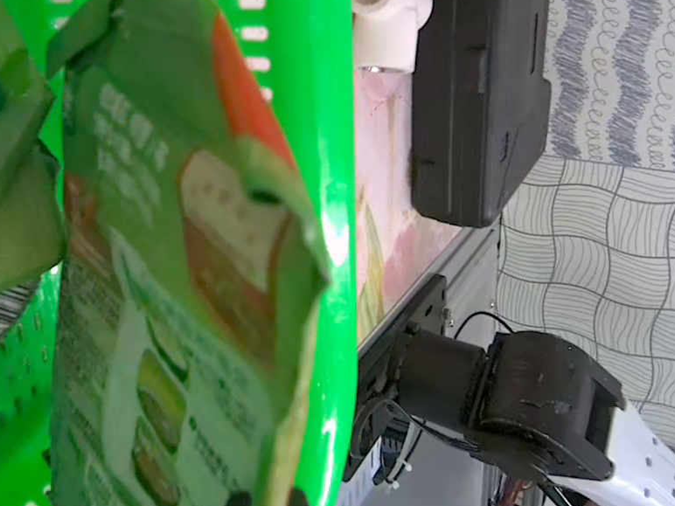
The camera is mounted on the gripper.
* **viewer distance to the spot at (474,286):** 67.7 centimetres
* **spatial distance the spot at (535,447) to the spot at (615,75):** 39.1 centimetres
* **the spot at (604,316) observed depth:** 73.4 centimetres
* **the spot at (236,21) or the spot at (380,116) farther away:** the spot at (380,116)
